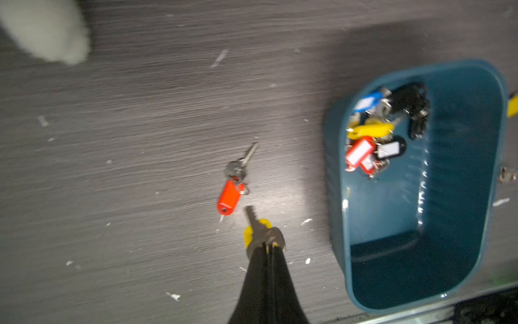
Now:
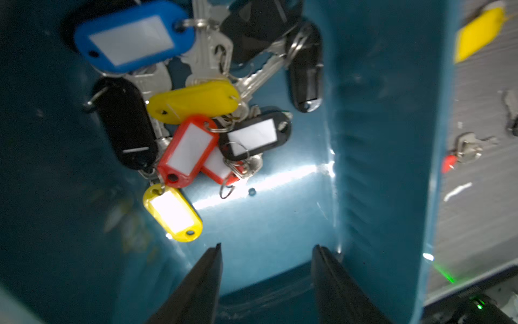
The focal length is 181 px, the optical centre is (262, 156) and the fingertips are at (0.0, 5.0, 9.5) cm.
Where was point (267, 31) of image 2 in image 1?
[407, 102]
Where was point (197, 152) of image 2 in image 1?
[361, 154]
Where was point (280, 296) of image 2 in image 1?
[379, 254]
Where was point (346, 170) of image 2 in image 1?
[433, 175]
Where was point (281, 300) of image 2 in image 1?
[380, 257]
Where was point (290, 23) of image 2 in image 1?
[419, 100]
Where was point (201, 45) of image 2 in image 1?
[378, 106]
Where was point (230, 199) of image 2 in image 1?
[366, 182]
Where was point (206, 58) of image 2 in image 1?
[378, 111]
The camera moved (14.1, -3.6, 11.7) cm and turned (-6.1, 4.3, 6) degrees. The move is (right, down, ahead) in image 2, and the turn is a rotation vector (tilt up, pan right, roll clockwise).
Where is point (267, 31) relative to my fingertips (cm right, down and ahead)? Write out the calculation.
In image 1: (407, 102)
Lens distortion: small
With the camera's turn undone = (407, 102) rotated by (6.1, -4.3, -6) degrees = (384, 70)
Shift in x = 384 - 267 = 117 px
Pixels from centre = 384 - 262 = 122 px
Depth = (focal length × move right - pixels from centre × move ahead) / shift = (181 × 14.1 - 122 × 11.7) / 117 = (2552.1 - 1427.4) / 117 = 1124.7 / 117 = 9.6 cm
Right of the camera ≈ 0.2 cm
Down from the camera ≈ -6.2 cm
From the fingertips = (right, down, depth) - fingertips = (0.2, -6.2, 9.6) - (0.0, 5.0, 9.5) = (0.2, -11.2, 0.1) cm
If I closed now, would that point be between the fingertips? no
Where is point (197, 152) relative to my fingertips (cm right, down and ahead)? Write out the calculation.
In image 1: (361, 154)
Lens distortion: small
With the camera's turn undone = (361, 154) rotated by (6.1, -4.3, -6) degrees = (343, 126)
Shift in x = 343 - 197 = 146 px
Pixels from centre = 343 - 262 = 81 px
Depth = (focal length × move right - pixels from centre × move ahead) / shift = (181 × 14.1 - 81 × 11.7) / 146 = (2552.1 - 947.7) / 146 = 1604.4 / 146 = 11.0 cm
Right of the camera = (x - centre x) × depth / focal length = (197 - 262) × 11.0 / 181 = -4.0 cm
Down from the camera = (y - centre y) × depth / focal length = (152 - 156) × 11.0 / 181 = -0.2 cm
From the fingertips = (right, down, depth) - fingertips = (-4.0, -0.2, 11.0) - (0.0, 5.0, 9.5) = (-4.0, -5.2, 1.5) cm
If I closed now, would that point be between the fingertips? no
